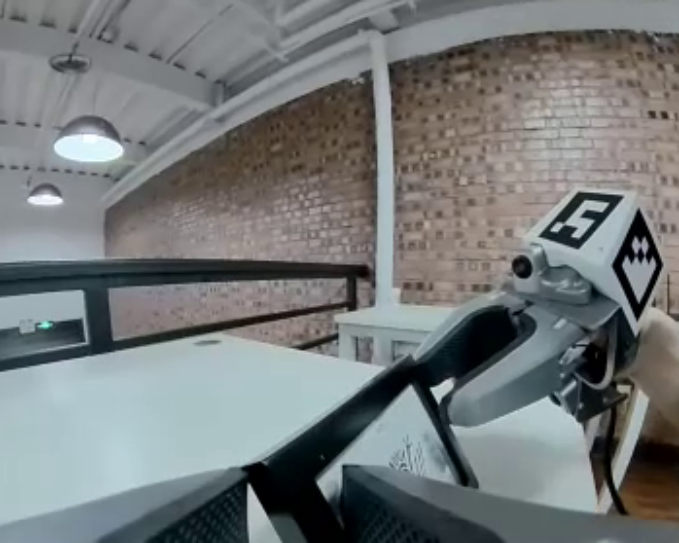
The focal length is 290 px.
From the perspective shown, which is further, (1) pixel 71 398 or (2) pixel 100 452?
(1) pixel 71 398

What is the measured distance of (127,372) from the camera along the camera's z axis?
1.350ft

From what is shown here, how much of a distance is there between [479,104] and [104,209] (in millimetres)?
5609

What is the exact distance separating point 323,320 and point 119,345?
1672mm

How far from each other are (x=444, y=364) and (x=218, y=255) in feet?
9.747

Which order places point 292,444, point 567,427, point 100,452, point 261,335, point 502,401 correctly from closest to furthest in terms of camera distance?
1. point 292,444
2. point 502,401
3. point 100,452
4. point 567,427
5. point 261,335

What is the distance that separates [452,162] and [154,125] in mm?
3636

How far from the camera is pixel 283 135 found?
2.482 metres

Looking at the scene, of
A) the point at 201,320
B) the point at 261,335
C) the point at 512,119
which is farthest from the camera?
the point at 201,320

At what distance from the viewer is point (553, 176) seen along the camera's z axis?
4.954 feet

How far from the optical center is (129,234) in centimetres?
397.7

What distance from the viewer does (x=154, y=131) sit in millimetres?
3458

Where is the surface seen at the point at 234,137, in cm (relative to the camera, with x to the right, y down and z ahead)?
(-101.3, -138.6, 279.7)

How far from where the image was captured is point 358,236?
2.111 m

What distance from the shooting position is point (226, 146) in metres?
2.844

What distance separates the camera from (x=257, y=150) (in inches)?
103.55

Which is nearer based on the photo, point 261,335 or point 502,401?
point 502,401

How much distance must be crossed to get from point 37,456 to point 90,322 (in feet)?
1.841

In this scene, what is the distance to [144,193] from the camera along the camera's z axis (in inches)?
146.40

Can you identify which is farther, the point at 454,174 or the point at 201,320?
the point at 201,320

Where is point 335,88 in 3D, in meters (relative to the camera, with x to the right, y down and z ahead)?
(-0.002, -1.458, 2.233)

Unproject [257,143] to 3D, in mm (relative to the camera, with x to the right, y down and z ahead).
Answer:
(-726, -1215, 2632)

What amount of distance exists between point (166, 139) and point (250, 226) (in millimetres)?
2318
